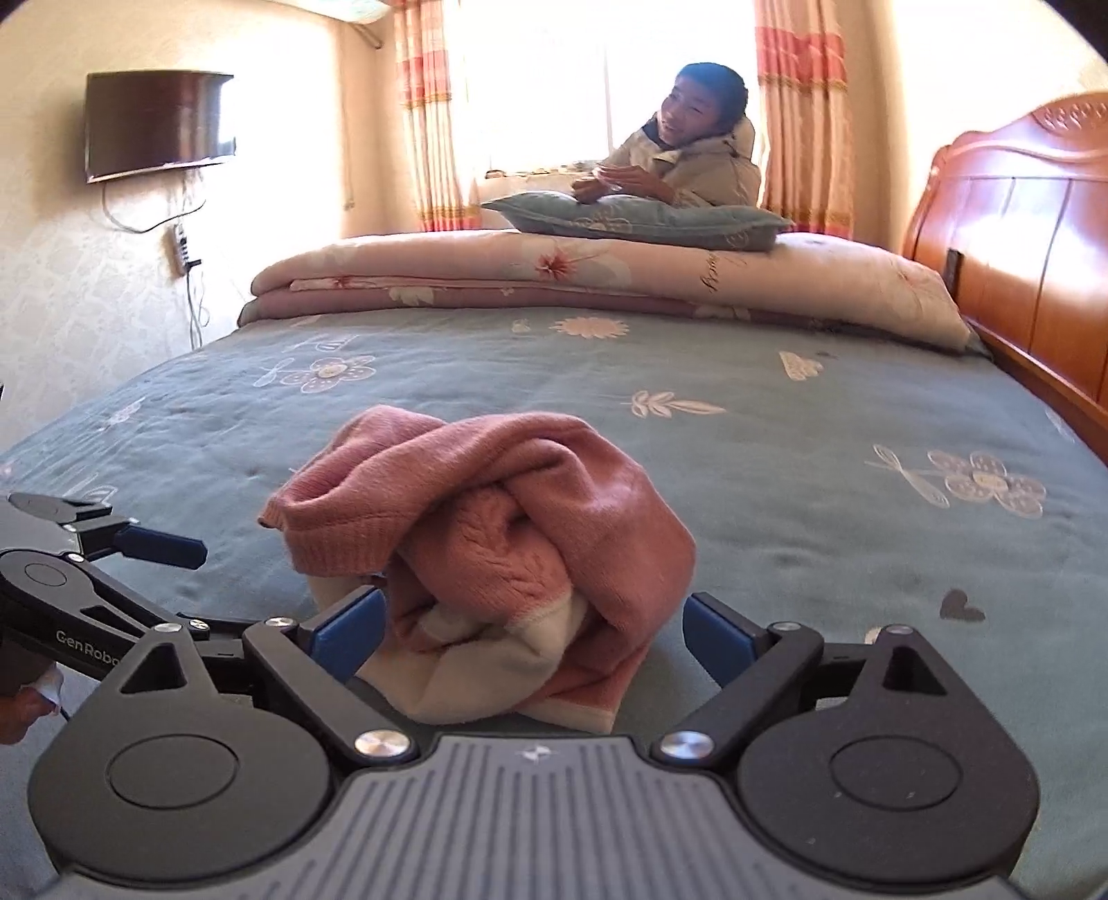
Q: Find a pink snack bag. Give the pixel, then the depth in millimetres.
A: There isn't a pink snack bag in this view.
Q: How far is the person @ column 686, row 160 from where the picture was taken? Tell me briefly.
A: 1033 millimetres, roughly.
